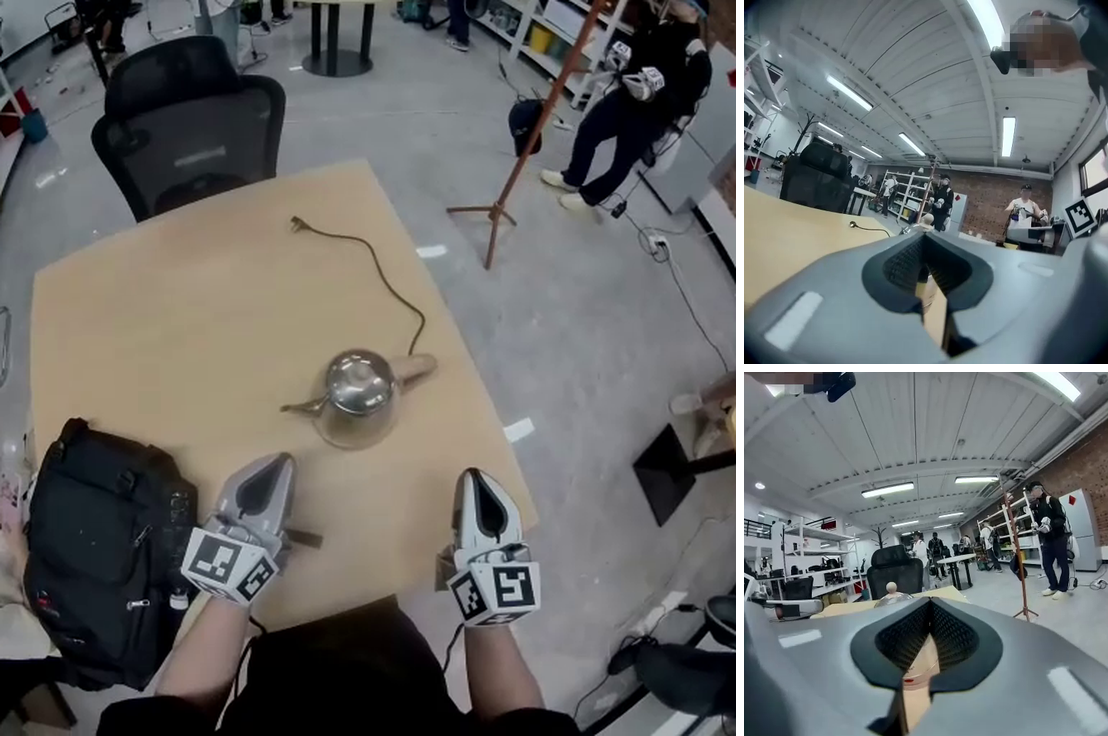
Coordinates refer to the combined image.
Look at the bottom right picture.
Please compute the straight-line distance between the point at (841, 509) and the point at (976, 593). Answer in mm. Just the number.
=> 4319
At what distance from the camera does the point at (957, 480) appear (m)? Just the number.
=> 2.386
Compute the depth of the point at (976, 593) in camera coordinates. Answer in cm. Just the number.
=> 231.0
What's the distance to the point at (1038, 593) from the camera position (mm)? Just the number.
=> 1460
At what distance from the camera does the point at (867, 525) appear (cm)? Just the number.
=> 509.0
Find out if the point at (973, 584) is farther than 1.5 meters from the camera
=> yes
